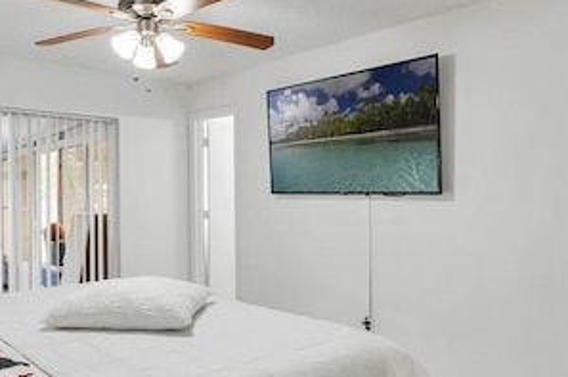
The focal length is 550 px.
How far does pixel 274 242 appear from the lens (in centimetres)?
443

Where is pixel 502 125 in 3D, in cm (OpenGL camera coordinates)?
(118, 34, -324)

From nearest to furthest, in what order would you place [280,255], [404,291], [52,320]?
[52,320], [404,291], [280,255]

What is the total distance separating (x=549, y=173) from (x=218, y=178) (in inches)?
129

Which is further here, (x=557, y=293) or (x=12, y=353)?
(x=557, y=293)

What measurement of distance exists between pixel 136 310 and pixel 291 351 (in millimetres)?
676

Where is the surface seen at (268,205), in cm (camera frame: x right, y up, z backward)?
(-15, -15, -448)

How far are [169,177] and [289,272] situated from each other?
1463 millimetres

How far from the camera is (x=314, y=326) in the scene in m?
2.29

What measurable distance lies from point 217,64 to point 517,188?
95.8 inches

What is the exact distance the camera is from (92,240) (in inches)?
181

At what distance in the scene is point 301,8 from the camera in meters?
3.23

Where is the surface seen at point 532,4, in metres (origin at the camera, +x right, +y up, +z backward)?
(1.28, 0.96, -3.13)

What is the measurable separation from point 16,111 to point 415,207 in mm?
2972

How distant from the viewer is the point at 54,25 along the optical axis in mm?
3289

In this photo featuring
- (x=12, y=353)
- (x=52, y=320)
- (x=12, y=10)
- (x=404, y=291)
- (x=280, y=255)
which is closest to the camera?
(x=12, y=353)

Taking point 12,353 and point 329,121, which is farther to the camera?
point 329,121

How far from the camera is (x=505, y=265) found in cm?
322

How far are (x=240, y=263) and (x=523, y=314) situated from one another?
90.6 inches

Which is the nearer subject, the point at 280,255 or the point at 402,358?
the point at 402,358

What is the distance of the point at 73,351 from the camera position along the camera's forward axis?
1.86m

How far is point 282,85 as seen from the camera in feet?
14.3

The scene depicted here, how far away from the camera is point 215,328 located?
2.25 metres
